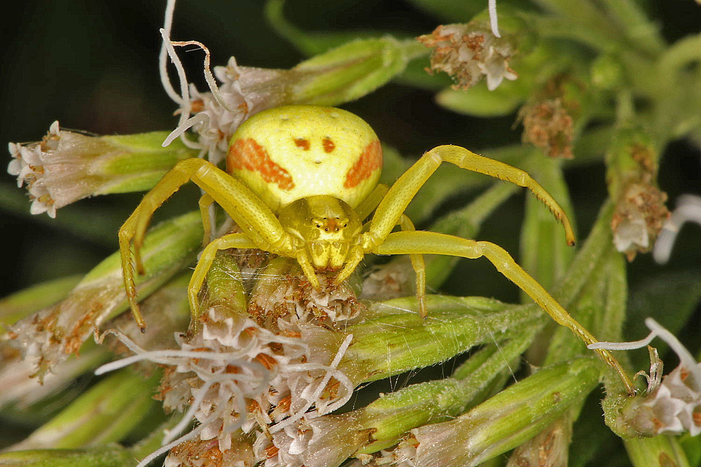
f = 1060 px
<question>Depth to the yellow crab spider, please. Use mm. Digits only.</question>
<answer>46</answer>
